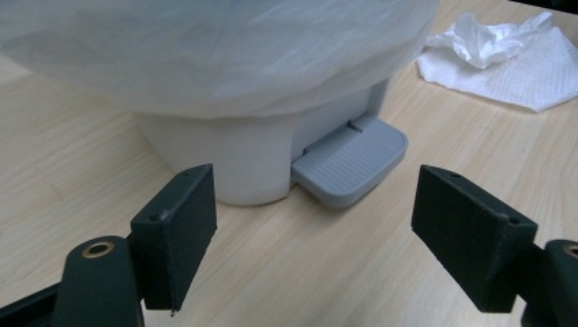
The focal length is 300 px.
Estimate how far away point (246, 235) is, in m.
0.174
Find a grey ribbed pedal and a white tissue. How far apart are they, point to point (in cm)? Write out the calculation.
Grey ribbed pedal: at (345, 162), depth ≈ 17.0 cm
White tissue: at (532, 82), depth ≈ 25.3 cm
Difference in the image plane ≈ 19.1 cm
Depth difference = 25.3 - 17.0 = 8.3 cm
Straight-line distance = sqrt(difference in the image plane^2 + depth difference^2) = sqrt(19.1^2 + 8.3^2) = 20.8 cm
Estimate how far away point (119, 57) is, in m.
0.099
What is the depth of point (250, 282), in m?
0.155
